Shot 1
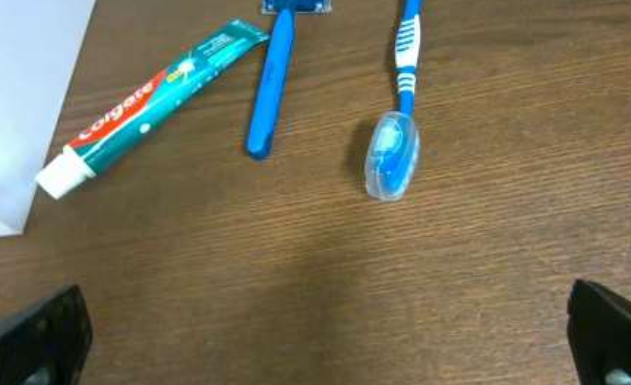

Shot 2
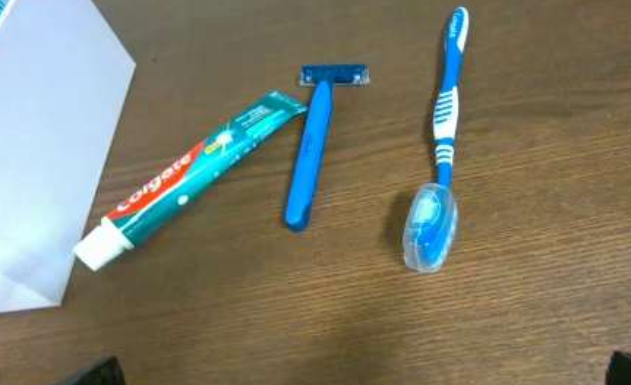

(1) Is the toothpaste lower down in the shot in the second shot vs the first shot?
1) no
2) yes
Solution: 2) yes
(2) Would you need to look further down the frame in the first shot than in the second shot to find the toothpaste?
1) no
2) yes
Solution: 1) no
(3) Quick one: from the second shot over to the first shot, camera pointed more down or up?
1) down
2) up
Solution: 1) down
